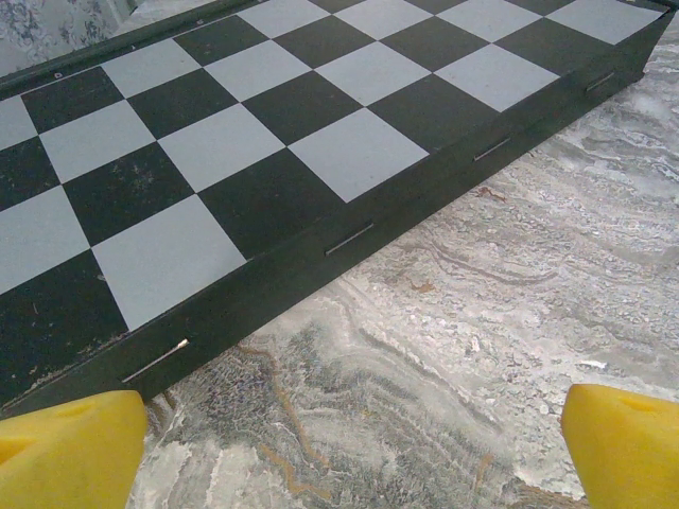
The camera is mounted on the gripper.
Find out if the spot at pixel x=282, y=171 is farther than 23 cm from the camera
no
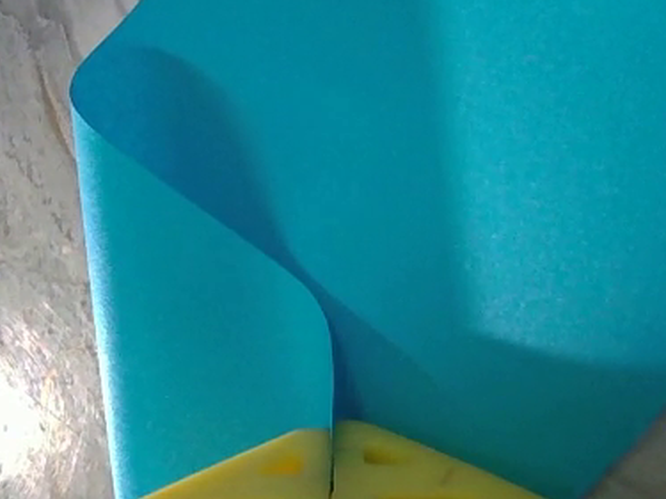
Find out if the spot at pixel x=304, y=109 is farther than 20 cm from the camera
no
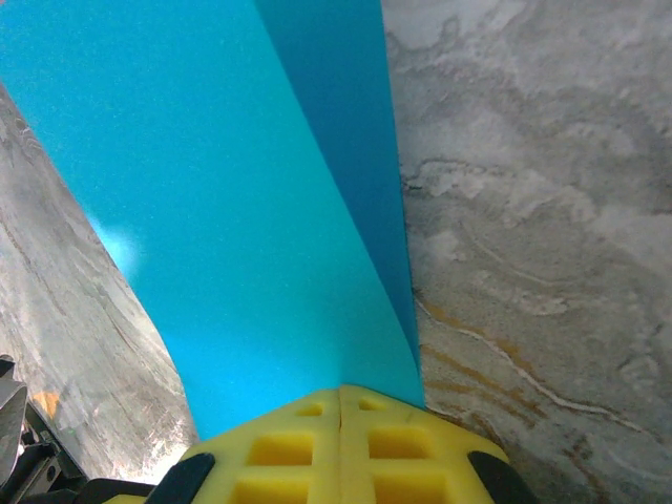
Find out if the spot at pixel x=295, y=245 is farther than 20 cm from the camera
no
